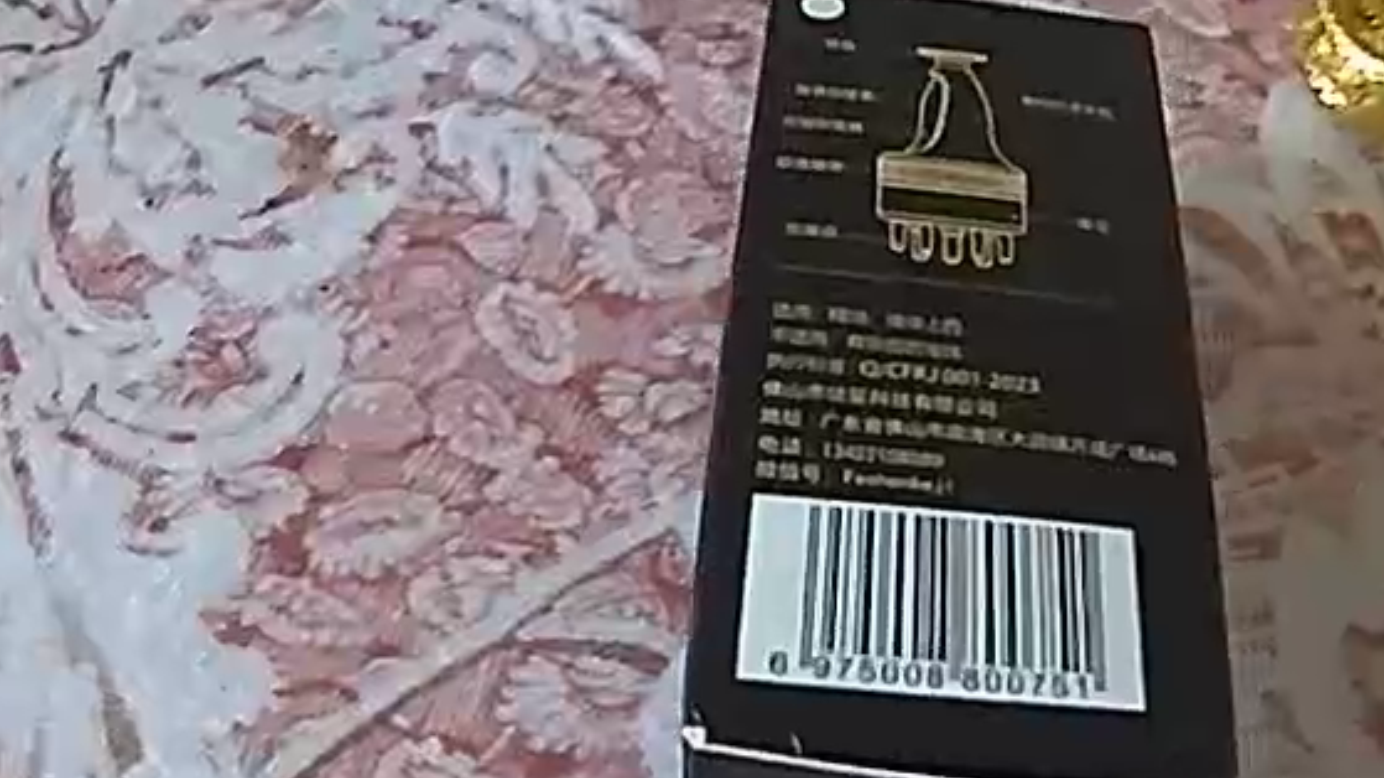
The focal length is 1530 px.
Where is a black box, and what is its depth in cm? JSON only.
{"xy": [951, 665], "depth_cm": 10.2}
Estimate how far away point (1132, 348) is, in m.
0.119
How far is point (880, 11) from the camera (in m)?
0.138
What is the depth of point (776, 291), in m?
0.118
